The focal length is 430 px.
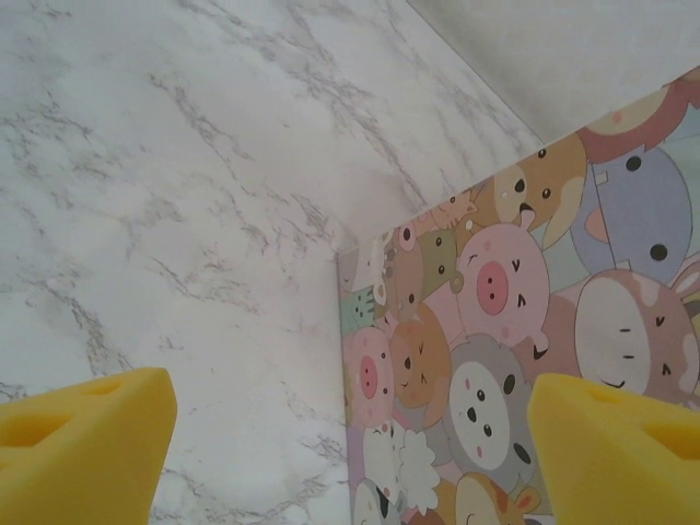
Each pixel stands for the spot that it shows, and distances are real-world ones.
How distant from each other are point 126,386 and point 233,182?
0.892ft

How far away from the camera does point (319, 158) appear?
383 mm

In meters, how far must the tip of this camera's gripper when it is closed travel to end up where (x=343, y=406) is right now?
0.246

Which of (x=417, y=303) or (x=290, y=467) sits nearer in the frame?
(x=417, y=303)

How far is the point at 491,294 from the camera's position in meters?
0.223

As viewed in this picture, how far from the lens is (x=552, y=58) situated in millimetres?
528

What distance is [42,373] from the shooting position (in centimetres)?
23.9

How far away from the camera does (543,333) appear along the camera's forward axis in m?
0.195

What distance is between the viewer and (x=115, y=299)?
0.269 metres

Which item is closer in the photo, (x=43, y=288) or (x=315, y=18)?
(x=43, y=288)

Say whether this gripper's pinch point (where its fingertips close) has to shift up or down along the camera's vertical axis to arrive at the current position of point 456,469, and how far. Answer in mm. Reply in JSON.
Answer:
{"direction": "down", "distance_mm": 84}

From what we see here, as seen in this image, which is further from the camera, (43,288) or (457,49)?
(457,49)

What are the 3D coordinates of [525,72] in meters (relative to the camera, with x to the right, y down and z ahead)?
(0.234, -0.248, 0.556)

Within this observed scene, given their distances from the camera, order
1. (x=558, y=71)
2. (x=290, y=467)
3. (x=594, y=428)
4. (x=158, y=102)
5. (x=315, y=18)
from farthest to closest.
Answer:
(x=558, y=71), (x=315, y=18), (x=158, y=102), (x=290, y=467), (x=594, y=428)

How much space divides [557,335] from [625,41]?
1.524 ft

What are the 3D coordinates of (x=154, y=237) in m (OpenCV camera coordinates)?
(-0.133, -0.016, 0.291)

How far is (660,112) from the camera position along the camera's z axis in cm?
16.1

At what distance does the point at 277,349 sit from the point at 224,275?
2.62 inches

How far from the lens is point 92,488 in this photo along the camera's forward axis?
0.067m

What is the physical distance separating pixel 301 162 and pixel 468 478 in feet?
0.888

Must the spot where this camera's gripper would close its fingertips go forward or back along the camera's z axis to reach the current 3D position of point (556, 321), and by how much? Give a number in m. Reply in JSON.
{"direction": "forward", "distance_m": 0.094}

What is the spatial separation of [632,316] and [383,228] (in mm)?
254

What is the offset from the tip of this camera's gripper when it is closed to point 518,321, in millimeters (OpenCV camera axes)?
(82, -1, 111)

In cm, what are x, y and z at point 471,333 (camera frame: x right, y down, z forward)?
(6.7, 3.9, 23.2)

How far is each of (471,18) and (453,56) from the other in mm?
51

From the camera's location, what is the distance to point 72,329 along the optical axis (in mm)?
252

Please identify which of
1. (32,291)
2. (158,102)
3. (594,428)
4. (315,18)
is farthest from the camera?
(315,18)
